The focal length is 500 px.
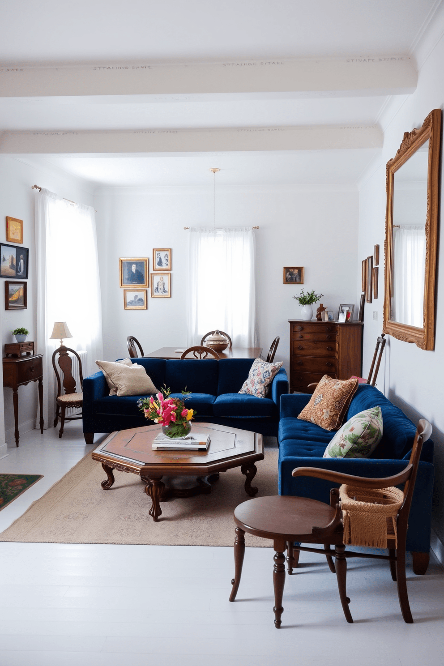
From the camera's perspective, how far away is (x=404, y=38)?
3.28 m

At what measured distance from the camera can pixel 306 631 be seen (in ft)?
7.43

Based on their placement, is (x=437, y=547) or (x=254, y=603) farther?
(x=437, y=547)

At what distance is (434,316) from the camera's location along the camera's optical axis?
310 centimetres

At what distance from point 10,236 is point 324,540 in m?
4.52

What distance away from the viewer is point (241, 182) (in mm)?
7355

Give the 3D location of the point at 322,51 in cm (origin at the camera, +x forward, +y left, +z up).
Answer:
(347, -69, 193)

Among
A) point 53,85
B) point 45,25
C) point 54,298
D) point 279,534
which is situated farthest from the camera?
point 54,298

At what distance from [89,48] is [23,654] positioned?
3530 mm

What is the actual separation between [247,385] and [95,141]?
2982mm

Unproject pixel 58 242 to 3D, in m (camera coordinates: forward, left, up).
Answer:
(6.36, 2.06, 1.14)

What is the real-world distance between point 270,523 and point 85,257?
223 inches

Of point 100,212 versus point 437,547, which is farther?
point 100,212

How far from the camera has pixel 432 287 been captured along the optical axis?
310 centimetres

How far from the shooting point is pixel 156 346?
7.89 m

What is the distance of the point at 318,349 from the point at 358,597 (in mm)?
4769

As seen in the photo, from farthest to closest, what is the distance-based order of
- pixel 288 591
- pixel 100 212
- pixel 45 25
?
pixel 100 212 → pixel 45 25 → pixel 288 591

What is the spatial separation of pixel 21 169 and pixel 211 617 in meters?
5.02

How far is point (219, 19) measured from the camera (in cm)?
305

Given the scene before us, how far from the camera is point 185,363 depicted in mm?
5809

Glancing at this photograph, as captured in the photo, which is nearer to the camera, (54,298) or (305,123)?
(305,123)

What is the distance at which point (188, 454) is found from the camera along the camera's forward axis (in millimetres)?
3641

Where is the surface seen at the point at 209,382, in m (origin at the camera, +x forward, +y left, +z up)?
(5.75, 0.15, -0.56)
